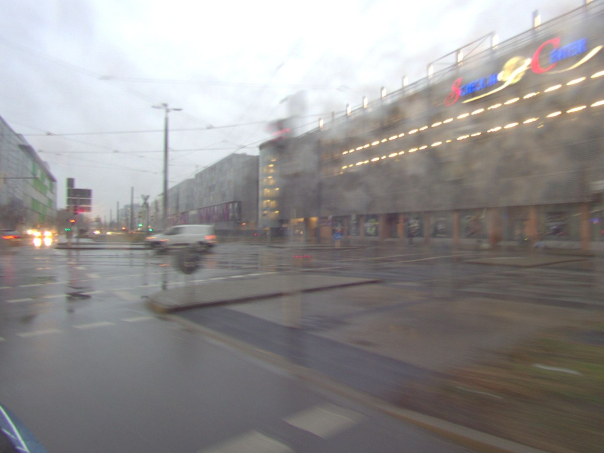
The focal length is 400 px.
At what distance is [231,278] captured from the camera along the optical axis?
12351 mm

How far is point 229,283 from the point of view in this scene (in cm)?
1035

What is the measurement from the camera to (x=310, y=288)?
30.1 feet

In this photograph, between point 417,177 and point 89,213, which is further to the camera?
point 417,177

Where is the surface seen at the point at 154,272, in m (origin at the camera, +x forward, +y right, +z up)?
(14.27, -5.17, -1.57)

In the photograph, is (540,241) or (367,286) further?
(540,241)

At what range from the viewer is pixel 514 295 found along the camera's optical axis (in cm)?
855

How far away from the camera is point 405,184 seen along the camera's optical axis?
6037 centimetres

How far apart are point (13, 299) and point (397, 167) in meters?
58.1

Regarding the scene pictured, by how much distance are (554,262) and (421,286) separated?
1069 cm

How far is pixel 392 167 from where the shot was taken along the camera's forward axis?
204ft

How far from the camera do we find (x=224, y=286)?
9736 millimetres

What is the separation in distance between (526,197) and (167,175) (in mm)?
37637

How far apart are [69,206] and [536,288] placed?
32593 millimetres

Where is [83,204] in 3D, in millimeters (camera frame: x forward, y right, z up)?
(39115, -20847, 2088)

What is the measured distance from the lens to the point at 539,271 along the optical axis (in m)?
15.0

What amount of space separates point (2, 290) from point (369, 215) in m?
60.4

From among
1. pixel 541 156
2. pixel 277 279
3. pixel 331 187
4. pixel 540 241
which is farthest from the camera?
pixel 331 187

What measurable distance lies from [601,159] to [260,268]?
36604mm

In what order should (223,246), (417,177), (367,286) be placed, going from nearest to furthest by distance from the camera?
(367,286)
(223,246)
(417,177)

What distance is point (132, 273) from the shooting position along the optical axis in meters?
14.1

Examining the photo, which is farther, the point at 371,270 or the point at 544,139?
the point at 544,139

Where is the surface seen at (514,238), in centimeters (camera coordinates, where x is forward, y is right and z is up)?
(4609, 2563, -143)
